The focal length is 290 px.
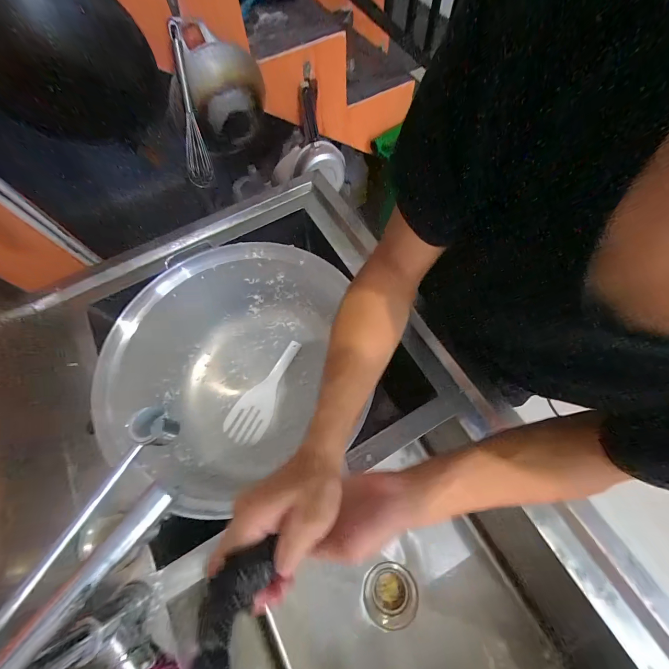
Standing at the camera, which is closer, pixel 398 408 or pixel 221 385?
pixel 398 408

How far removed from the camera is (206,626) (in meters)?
0.165

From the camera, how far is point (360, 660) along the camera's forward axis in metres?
0.594

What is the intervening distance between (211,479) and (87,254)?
0.902 metres

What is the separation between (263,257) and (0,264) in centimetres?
84.0

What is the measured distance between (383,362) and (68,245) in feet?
3.595

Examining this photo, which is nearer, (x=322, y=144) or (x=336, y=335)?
(x=336, y=335)

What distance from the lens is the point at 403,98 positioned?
1.161 meters

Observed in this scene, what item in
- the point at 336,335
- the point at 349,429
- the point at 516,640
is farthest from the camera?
the point at 516,640

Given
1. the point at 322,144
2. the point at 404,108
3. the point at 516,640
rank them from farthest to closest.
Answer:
1. the point at 404,108
2. the point at 322,144
3. the point at 516,640

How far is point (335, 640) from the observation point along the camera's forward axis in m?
0.607

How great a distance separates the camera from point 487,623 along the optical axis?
60.9 centimetres

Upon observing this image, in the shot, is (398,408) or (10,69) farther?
(10,69)

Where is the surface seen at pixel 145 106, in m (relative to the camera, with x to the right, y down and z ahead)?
(-0.480, -0.577, 0.744)

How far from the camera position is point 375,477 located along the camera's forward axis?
12.85 inches

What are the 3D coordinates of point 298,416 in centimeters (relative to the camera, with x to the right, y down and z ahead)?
(-8.2, 18.5, 66.6)

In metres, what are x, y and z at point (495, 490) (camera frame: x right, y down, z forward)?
(0.171, 0.165, 0.311)

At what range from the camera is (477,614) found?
2.020ft

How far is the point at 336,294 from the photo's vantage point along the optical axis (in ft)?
2.062

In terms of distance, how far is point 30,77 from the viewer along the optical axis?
0.612 meters

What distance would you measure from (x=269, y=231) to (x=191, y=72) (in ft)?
1.780

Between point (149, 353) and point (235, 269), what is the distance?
24.9 cm

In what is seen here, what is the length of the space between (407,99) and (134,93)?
3.208 ft
